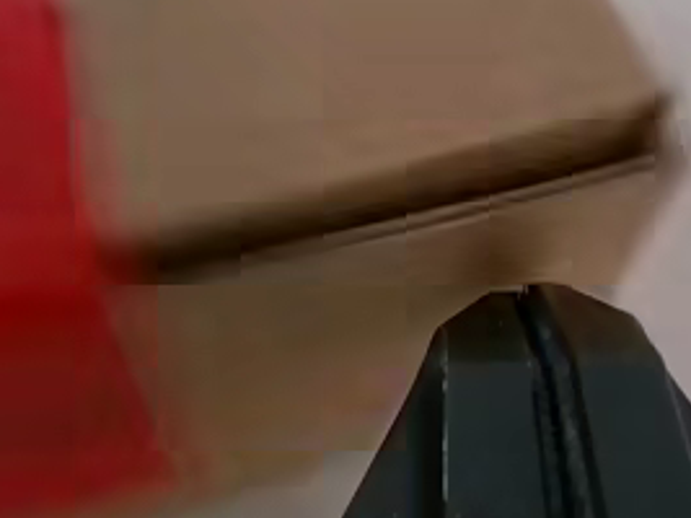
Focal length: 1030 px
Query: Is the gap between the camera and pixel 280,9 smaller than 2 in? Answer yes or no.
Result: No.
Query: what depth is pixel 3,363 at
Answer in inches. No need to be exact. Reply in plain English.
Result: Seen from the camera, pixel 3,363 lies at a depth of 3 in.
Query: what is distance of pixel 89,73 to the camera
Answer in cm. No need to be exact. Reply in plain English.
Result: The camera sees pixel 89,73 at a depth of 9 cm.
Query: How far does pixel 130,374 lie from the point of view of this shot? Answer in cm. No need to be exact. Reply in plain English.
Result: Along the camera's viewing axis, pixel 130,374 is 9 cm out.
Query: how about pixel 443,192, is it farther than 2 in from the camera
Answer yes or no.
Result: Yes.
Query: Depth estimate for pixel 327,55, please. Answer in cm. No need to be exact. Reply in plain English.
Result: From the lens, pixel 327,55 is about 9 cm away.
